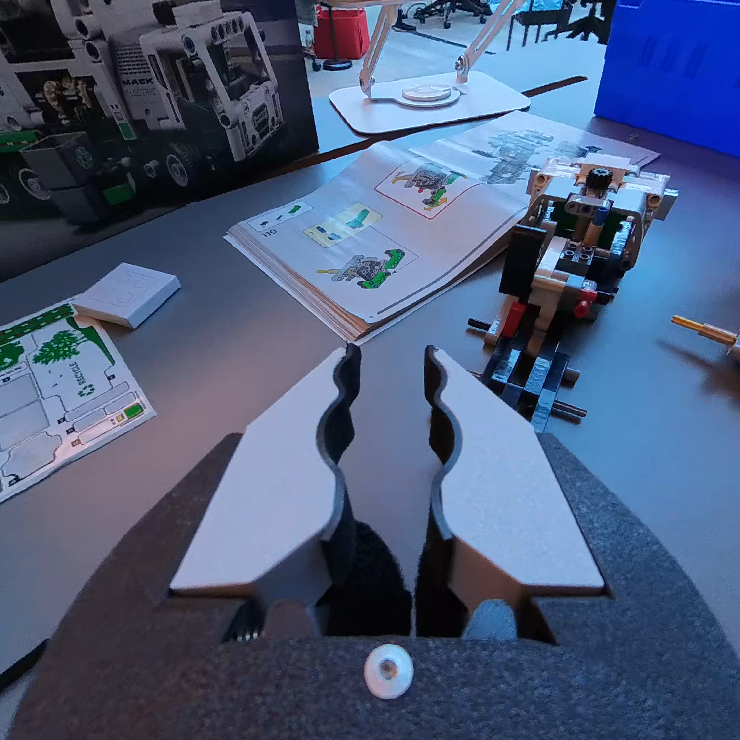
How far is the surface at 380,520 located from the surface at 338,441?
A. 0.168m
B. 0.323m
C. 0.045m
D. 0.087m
D

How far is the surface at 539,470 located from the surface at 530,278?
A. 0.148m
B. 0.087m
A

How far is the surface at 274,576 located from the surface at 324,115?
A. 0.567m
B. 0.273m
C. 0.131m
A

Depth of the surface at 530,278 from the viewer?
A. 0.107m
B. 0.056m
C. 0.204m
C

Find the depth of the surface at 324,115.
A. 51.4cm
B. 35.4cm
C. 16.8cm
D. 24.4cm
A

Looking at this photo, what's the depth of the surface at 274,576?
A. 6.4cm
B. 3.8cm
A

